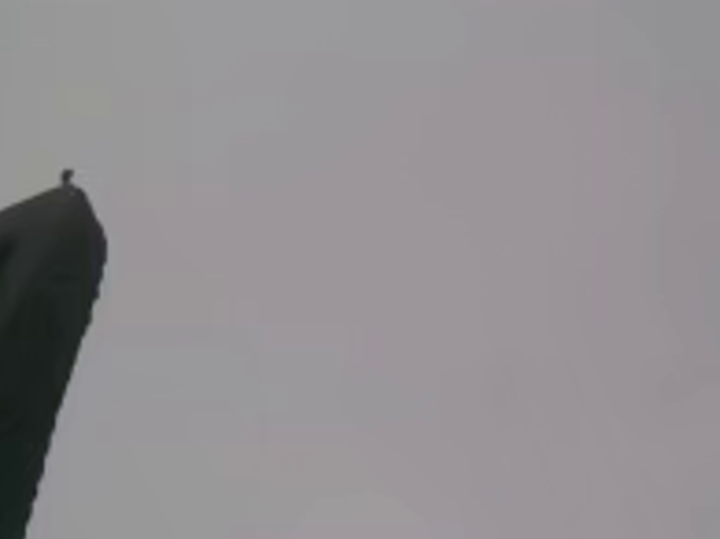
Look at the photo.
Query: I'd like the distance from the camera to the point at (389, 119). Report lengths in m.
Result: 0.375m
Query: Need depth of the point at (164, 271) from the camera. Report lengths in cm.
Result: 32.8cm
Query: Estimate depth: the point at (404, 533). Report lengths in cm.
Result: 26.4cm
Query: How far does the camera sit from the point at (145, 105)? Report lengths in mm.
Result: 384mm
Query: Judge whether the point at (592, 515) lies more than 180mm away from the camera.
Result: Yes
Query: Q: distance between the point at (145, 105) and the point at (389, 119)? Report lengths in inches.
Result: 3.0in
